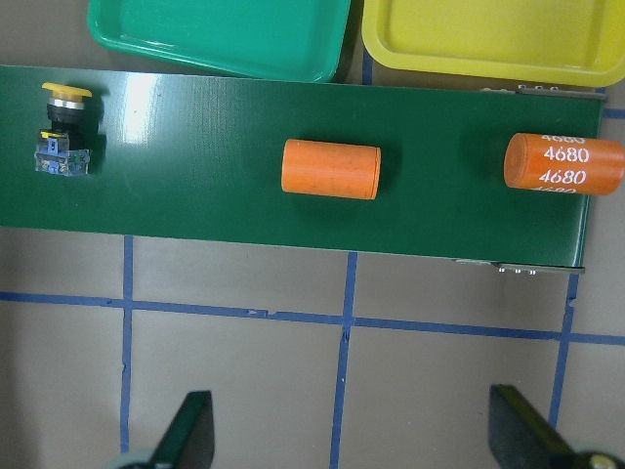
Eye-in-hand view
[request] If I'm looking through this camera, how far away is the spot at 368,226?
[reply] About 16.3 inches from the camera.
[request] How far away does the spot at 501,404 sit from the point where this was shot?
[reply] The depth is 5.3 inches.
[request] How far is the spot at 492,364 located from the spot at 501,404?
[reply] 15.8 inches or so.
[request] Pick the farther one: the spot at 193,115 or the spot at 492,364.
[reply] The spot at 492,364 is further.
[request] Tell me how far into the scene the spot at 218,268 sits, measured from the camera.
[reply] 19.6 inches from the camera.
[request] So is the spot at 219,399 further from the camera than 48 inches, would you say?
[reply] no
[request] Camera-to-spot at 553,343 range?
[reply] Approximately 19.5 inches.
